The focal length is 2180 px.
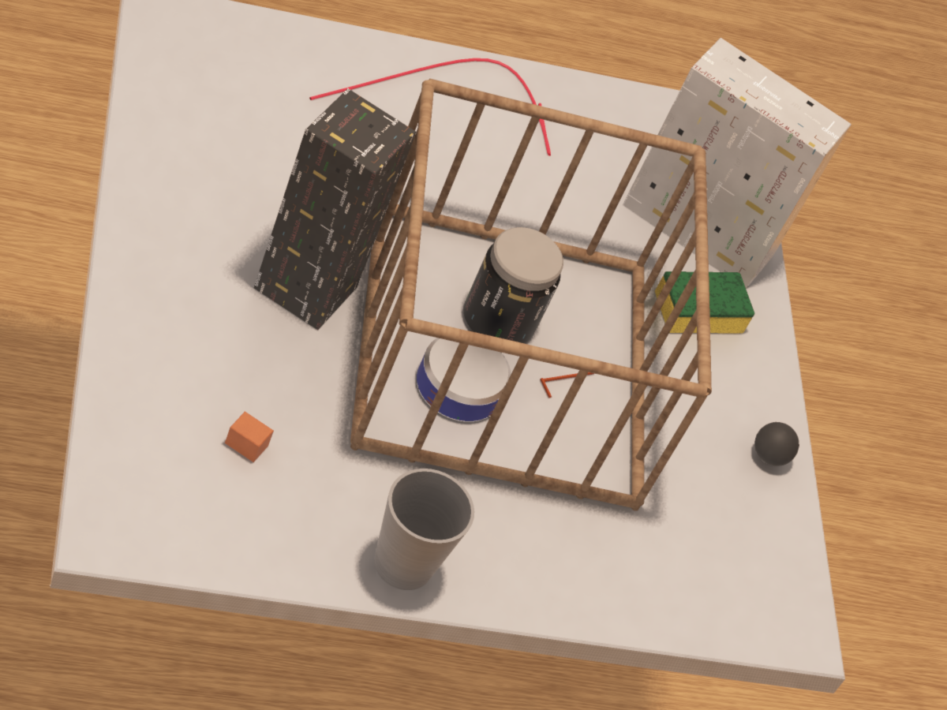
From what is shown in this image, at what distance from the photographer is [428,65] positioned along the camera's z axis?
2.322 metres

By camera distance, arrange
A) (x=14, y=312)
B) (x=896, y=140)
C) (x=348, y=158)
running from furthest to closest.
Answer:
(x=896, y=140) → (x=14, y=312) → (x=348, y=158)

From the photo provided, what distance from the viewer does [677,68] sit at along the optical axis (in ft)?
12.472

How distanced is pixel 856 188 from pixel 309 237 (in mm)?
1939

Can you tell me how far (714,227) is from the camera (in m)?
2.230

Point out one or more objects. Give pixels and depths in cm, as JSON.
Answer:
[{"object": "ball", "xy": [776, 443], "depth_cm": 208.4}, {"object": "can", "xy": [468, 383], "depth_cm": 202.4}]

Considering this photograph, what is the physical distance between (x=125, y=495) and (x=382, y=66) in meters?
0.633

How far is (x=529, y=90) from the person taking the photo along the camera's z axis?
234.3 centimetres

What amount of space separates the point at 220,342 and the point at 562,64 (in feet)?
5.955

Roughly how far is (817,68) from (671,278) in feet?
6.342

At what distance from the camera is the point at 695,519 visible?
2.047 m

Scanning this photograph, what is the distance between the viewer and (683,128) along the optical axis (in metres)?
2.177

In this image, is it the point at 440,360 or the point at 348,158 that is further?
the point at 440,360

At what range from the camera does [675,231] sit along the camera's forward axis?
2100 millimetres

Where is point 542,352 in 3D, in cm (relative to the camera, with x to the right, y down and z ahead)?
(5.9, -0.2, 186.7)

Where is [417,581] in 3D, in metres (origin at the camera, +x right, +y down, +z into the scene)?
(-0.049, 0.197, 1.893)

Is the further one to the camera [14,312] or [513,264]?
[14,312]

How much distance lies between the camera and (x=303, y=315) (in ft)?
6.738
